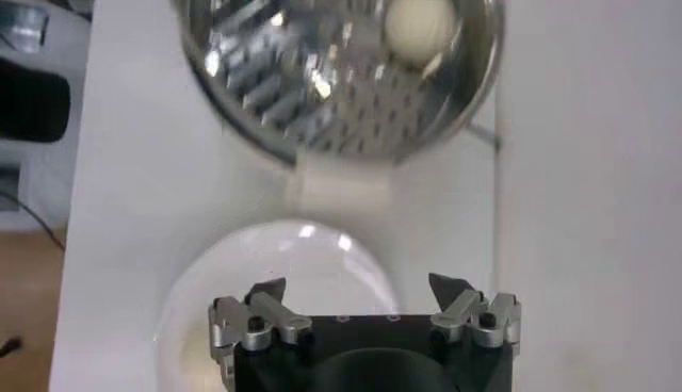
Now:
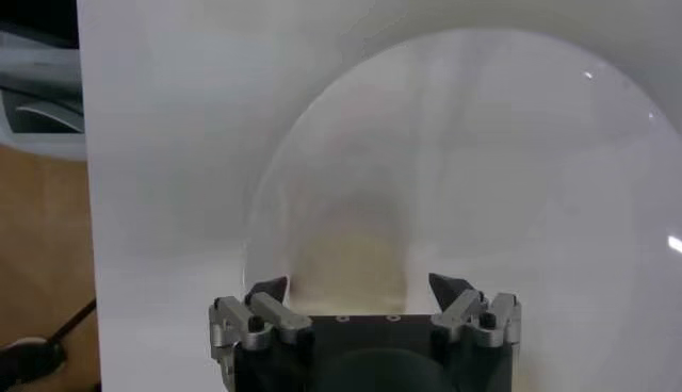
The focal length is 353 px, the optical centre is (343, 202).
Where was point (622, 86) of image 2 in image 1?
[358, 249]
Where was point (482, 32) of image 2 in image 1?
[290, 221]
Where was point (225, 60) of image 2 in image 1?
[155, 222]
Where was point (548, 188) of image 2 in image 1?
[326, 296]
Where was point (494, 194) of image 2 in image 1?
[298, 299]
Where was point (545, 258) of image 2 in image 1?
hidden
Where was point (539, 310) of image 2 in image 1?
hidden
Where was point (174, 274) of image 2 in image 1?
[107, 343]
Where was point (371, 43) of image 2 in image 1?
[237, 218]
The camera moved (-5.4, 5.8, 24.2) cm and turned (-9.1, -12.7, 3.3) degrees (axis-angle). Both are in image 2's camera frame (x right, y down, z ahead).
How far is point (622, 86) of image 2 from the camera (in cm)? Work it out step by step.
Match in image 1: (358, 249)
Lens distortion: small
Without the rotation = (358, 249) rotated by (9.1, 12.7, -3.3) degrees = (439, 190)
Disparity in x = 439 - 622 = -183 px
Pixels from centre = 439 - 343 = 96 px
Depth = (focal length * move right - pixels from centre * move ahead) / disparity = (353 * (-5.4) - 96 * 24.2) / (-183) = (-1906.2 - 2323.2) / (-183) = -4229.4 / (-183) = 23.1 cm
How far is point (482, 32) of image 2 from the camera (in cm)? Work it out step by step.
Match in image 1: (290, 221)
Lens distortion: small
Without the rotation = (290, 221) rotated by (9.1, 12.7, -3.3) degrees = (368, 165)
Disparity in y = 165 - 32 = 133 px
Pixels from centre = 165 - 202 = -37 px
Depth = (focal length * move down - pixels from centre * move ahead) / disparity = (353 * 5.8 - (-37) * 24.2) / 133 = (2047.4 - (-895.4)) / 133 = 2942.8 / 133 = 22.1 cm
